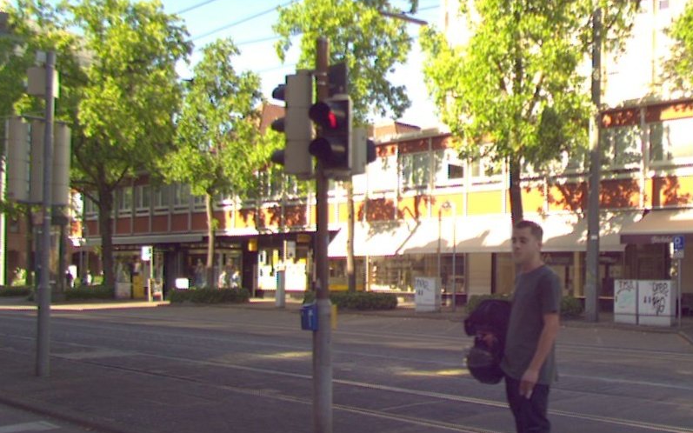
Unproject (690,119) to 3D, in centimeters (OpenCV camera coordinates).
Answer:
(1247, -344, 3032)

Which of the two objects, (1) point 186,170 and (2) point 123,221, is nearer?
(1) point 186,170

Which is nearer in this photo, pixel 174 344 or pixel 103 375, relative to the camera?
pixel 103 375

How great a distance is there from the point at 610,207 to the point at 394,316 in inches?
366

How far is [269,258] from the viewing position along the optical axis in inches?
2108

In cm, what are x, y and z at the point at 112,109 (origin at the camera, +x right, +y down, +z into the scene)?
(-1176, -526, 4681)

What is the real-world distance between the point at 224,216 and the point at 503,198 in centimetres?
2094

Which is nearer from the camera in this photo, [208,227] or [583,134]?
[583,134]

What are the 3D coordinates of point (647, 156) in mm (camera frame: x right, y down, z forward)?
(11279, -2190, 31497)

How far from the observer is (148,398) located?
9863 millimetres

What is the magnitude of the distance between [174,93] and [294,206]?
1183cm

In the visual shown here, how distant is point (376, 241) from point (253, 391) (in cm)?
3139

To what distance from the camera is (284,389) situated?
424 inches

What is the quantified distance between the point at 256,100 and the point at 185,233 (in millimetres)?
11274

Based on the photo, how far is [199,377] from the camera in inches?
475

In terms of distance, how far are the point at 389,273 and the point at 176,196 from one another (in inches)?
695

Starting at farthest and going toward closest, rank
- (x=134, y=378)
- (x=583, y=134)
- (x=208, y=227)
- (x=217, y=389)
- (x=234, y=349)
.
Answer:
(x=208, y=227), (x=583, y=134), (x=234, y=349), (x=134, y=378), (x=217, y=389)

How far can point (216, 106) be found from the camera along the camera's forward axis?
4733cm

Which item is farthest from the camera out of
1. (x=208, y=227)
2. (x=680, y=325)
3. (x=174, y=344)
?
(x=208, y=227)

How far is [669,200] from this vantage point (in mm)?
30573

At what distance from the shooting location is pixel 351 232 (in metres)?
38.3

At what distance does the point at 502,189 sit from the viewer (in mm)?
36562

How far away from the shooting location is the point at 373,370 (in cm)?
1274
